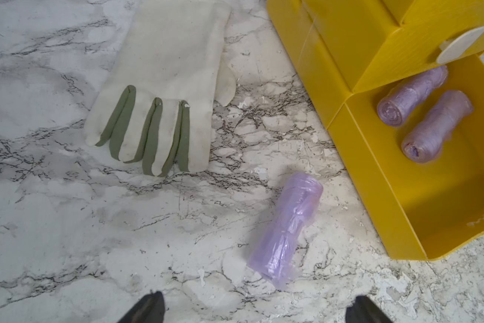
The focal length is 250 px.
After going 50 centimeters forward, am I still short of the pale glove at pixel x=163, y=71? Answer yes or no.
No
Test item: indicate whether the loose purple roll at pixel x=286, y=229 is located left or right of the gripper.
Right
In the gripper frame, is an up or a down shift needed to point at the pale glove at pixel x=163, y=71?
Up
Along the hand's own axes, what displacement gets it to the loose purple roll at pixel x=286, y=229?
Right: 3 centimeters, down: 8 centimeters, forward: 13 centimeters
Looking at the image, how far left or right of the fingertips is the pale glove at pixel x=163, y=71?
Left: 12 centimeters
